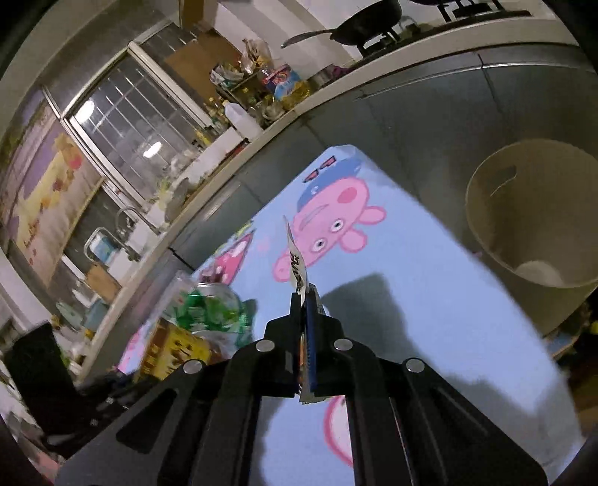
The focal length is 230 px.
[INFO] distance from camera to point 338,101: 626 mm
[INFO] distance from camera to point 271,169: 882 mm
[INFO] distance from camera to point 188,173: 1189 mm
[INFO] distance from camera to point 327,223: 299 mm
